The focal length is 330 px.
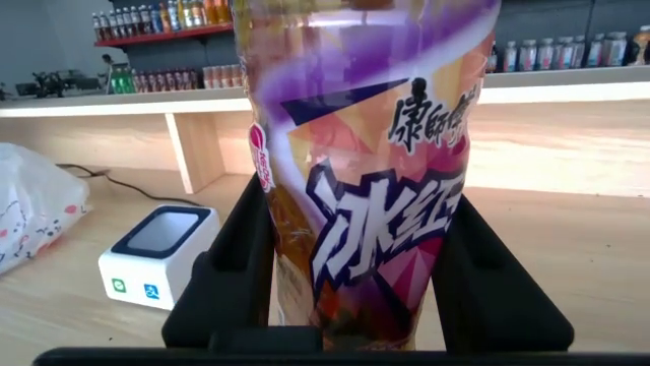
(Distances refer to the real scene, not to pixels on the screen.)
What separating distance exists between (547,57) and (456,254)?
1.809 meters

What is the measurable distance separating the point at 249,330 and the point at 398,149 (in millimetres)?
47

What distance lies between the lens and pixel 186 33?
7.083ft

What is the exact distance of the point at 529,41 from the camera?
151.2cm

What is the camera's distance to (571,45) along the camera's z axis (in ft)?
4.842

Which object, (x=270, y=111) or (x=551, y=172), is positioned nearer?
(x=270, y=111)

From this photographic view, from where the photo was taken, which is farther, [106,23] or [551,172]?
[106,23]

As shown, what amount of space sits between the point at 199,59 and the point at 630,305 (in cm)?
243.1

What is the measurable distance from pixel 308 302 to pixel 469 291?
0.143ft

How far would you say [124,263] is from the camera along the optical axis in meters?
0.348

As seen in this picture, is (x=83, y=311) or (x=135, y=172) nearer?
(x=83, y=311)

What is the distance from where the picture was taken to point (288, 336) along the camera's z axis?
61 millimetres

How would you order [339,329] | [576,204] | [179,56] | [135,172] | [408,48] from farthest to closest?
[179,56]
[135,172]
[576,204]
[339,329]
[408,48]

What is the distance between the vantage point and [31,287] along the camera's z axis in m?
0.440

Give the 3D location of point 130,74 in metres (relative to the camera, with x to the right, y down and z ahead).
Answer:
(-1.444, -0.816, 2.430)

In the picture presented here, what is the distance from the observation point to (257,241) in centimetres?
8.7

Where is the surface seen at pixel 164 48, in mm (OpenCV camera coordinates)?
(-1131, -961, 2304)

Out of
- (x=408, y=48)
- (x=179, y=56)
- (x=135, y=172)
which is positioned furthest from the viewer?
(x=179, y=56)

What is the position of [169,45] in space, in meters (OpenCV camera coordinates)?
(-1.082, -0.971, 2.278)

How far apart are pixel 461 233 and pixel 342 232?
34 millimetres

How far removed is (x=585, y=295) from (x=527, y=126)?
0.832ft

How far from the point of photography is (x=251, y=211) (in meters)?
0.097

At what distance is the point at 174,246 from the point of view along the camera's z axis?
14.03 inches
